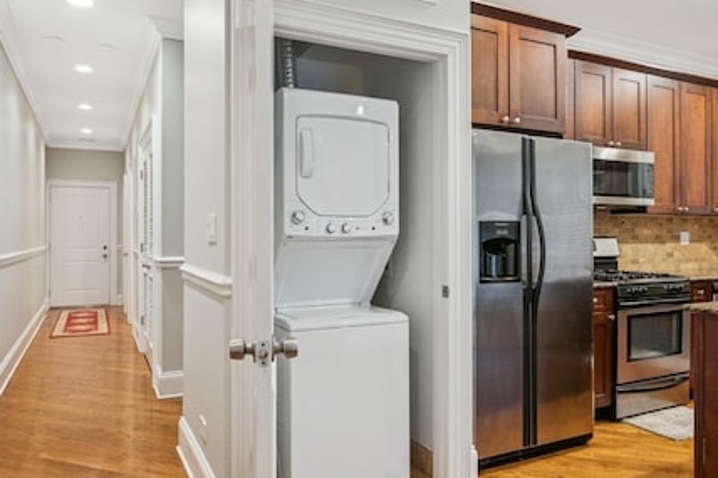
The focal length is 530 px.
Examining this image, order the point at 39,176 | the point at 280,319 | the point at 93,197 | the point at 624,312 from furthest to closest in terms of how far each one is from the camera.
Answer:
the point at 93,197 → the point at 39,176 → the point at 624,312 → the point at 280,319

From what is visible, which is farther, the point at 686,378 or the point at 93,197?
the point at 93,197

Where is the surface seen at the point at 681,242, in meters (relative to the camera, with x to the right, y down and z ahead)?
(2.88, 0.03, 4.84)

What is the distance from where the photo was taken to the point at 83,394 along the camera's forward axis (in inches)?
151

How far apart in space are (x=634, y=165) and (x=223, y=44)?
3.18 meters

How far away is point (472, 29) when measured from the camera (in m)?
2.84

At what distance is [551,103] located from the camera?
311 cm

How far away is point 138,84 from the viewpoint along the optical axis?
16.7 feet

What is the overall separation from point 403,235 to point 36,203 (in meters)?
5.26

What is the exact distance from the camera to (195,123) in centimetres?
263

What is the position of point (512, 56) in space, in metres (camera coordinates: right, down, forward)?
(0.84, -1.01, 2.96)

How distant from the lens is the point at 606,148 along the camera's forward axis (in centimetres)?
383

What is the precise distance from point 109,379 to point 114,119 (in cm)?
376

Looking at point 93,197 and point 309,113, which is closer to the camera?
point 309,113

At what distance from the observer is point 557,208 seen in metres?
2.91

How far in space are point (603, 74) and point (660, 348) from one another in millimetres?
1980

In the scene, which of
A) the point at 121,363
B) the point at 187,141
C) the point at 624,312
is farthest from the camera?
the point at 121,363

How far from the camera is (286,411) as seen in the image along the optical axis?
2245 millimetres

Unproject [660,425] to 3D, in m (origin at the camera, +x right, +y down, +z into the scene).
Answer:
(1.88, 1.17, 3.39)

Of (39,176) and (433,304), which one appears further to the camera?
(39,176)

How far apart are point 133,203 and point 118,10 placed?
11.4 feet

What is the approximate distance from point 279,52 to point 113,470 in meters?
2.25

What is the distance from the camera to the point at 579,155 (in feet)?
9.80
